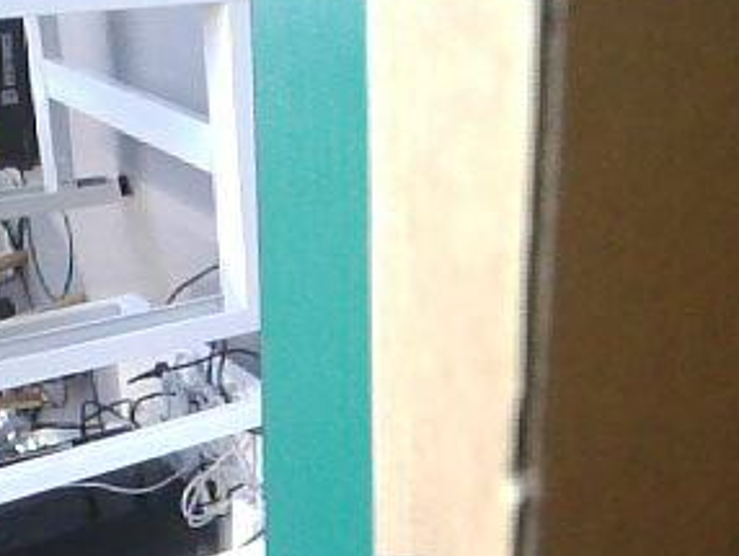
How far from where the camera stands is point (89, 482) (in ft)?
7.848

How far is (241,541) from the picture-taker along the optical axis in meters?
2.423

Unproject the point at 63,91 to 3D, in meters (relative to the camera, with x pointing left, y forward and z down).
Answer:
(0.624, 2.684, -0.381)

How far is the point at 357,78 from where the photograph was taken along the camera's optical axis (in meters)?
0.508

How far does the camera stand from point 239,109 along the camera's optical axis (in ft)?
6.614

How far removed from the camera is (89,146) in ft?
9.568

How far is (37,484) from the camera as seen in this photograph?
6.713 ft

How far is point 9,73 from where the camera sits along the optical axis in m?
2.855

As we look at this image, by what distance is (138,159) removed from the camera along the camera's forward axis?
8.961 ft

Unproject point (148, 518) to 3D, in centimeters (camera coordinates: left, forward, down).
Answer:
(41.4, 242.6, 45.4)

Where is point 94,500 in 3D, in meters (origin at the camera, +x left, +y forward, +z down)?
(0.504, 2.382, 0.410)

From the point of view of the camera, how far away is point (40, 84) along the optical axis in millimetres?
2800

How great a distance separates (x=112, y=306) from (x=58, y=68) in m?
0.504
